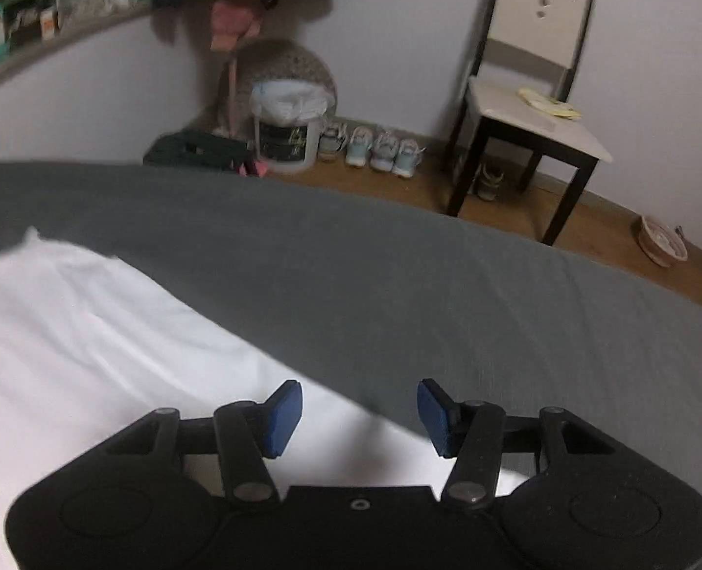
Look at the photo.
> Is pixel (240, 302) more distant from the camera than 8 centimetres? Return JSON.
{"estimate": true}
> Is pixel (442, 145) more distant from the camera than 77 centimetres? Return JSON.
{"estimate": true}
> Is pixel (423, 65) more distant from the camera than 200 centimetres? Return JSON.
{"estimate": false}
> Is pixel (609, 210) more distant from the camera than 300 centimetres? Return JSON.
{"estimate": false}
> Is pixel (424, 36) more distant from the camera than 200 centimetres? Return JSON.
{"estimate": false}
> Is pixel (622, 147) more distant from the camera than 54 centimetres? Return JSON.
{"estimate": true}
